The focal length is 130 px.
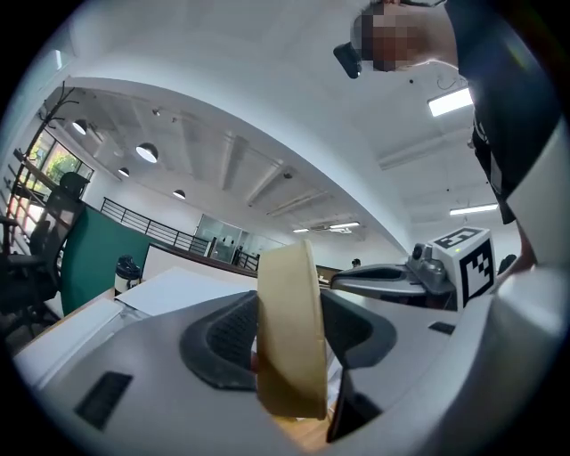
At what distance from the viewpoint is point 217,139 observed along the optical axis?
9.269 ft

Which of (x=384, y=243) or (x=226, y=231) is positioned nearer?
(x=384, y=243)

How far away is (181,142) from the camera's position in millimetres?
2945

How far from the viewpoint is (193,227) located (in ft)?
16.777

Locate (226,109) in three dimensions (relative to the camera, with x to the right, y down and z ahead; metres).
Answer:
(-0.485, -0.973, 0.848)

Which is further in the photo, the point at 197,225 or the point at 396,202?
the point at 197,225

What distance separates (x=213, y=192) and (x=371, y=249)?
21.970 ft

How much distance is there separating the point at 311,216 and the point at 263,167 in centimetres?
279.2

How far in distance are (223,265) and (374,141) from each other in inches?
115.07

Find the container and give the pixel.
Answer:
(289, 329)

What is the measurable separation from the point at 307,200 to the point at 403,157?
294.6 cm

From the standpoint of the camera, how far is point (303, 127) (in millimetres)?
1254

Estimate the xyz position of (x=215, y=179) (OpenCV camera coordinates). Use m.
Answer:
(-2.761, -1.888, 4.776)

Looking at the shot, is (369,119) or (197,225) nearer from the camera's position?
(369,119)

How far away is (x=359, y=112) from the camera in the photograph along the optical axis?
156.8 centimetres

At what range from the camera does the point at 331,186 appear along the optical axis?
1467mm

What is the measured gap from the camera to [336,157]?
57.90 inches

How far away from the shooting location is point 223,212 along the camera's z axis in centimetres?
559.2
